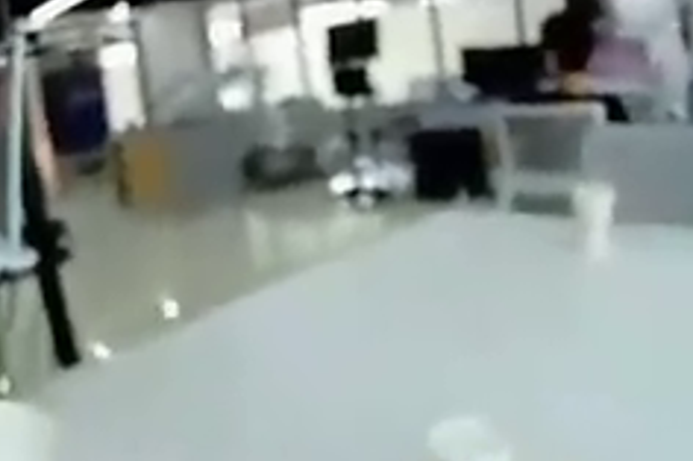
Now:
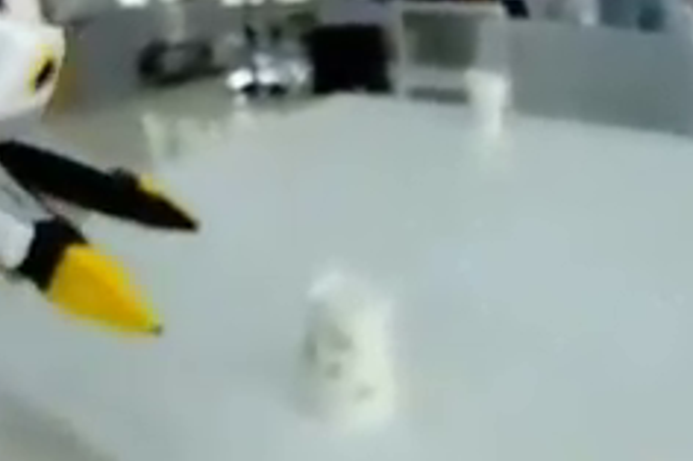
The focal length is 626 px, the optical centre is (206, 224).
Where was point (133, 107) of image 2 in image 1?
[237, 210]
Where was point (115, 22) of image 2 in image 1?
[219, 125]
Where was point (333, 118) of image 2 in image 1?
[439, 236]
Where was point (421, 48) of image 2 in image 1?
[523, 154]
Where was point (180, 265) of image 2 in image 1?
[287, 394]
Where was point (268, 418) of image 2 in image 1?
out of view
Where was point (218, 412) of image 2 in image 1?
out of view
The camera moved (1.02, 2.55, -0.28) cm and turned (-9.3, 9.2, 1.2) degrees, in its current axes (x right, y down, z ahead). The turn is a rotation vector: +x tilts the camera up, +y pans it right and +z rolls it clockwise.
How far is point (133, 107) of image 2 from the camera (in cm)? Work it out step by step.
Same point in image 1: (237, 210)
Lens distortion: small
With the camera's turn undone = (237, 210) rotated by (9.3, -9.2, -1.2) degrees = (134, 107)
Disparity in x = 134 - 133 = 1 px, too small to triangulate
Estimated depth ≈ 517.7 cm
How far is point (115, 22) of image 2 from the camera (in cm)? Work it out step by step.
Same point in image 1: (219, 125)
Lens distortion: too large to triangulate
Estimated depth ≈ 516.4 cm
